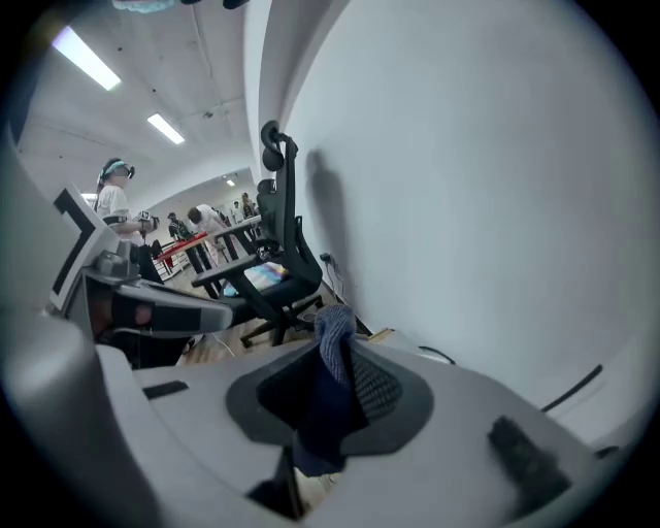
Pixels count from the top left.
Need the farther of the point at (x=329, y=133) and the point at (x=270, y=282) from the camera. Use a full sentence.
Of the point at (x=329, y=133) and the point at (x=270, y=282), the one sitting further away is the point at (x=270, y=282).
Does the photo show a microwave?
no
